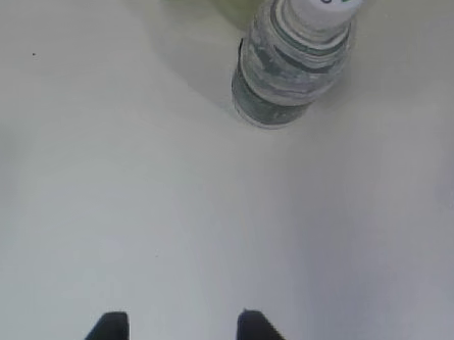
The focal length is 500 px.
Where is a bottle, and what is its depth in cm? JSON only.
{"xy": [297, 44], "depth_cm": 24.9}
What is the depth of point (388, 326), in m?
0.380
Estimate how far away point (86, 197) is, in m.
0.394
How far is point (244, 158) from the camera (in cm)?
38.9
